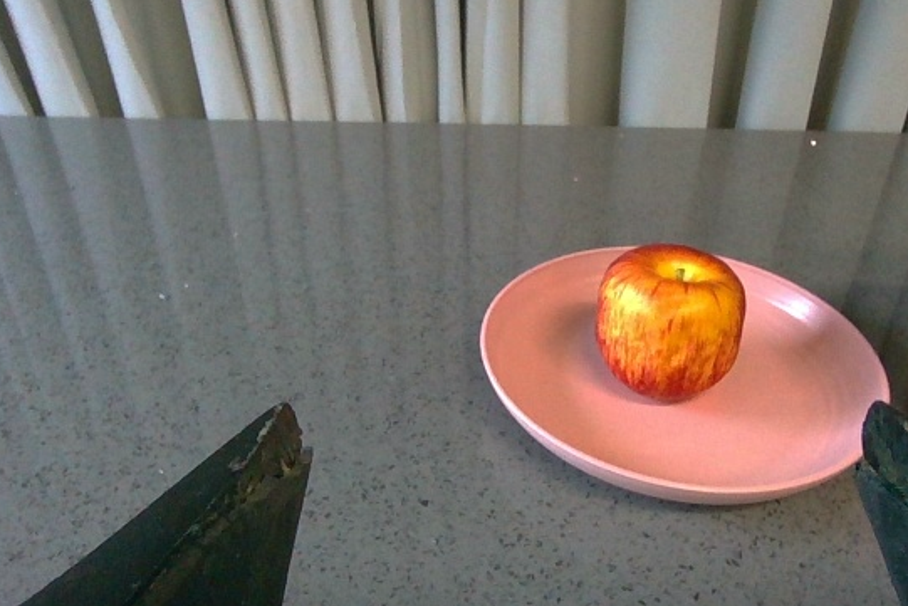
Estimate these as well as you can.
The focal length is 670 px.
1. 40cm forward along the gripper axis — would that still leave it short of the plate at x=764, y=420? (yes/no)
no
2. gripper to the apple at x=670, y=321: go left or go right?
right
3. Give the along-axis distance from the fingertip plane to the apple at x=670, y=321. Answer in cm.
16.5
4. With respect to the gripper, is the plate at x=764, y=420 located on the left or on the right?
right
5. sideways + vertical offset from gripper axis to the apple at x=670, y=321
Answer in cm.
right by 6.2 / down by 9.6
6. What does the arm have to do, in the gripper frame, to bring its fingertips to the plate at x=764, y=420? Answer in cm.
right by 11.2 / down by 15.1 / forward by 16.2
